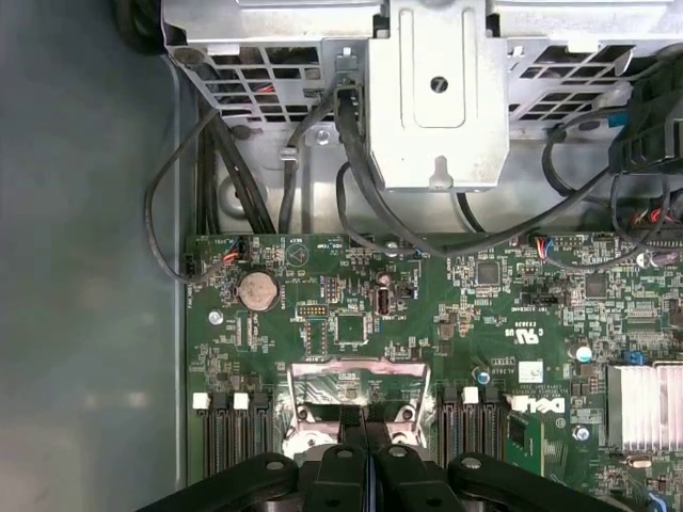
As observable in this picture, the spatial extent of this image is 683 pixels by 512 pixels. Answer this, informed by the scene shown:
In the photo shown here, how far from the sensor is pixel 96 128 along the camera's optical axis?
0.495 ft

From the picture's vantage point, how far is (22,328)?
11.5 cm

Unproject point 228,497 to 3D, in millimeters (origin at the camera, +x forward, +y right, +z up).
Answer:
(91, -24, -52)

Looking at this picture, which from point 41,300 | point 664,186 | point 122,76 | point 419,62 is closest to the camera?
point 41,300

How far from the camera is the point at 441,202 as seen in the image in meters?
0.24

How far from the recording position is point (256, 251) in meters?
0.23

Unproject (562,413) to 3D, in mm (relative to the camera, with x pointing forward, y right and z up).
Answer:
(225, 120, -82)

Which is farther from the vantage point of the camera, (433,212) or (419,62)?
(433,212)

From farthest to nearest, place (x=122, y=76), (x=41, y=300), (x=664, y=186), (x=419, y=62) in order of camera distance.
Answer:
(x=664, y=186)
(x=122, y=76)
(x=419, y=62)
(x=41, y=300)

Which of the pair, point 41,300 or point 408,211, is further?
point 408,211

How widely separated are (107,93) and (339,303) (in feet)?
0.46

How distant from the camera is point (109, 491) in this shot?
15.7 centimetres

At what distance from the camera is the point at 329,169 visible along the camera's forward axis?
9.53 inches

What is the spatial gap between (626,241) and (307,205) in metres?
0.17

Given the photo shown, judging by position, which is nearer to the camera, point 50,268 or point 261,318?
point 50,268

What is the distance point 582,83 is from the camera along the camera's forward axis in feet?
0.61

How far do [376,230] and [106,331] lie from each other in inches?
5.53

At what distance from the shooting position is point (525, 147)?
24.2 centimetres

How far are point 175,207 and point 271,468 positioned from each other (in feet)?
0.51

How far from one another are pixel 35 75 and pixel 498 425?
0.24m

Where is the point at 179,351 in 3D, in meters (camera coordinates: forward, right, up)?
(0.222, -0.084, -0.048)

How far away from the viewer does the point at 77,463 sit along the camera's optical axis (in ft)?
0.45

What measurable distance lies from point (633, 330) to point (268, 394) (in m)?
0.20
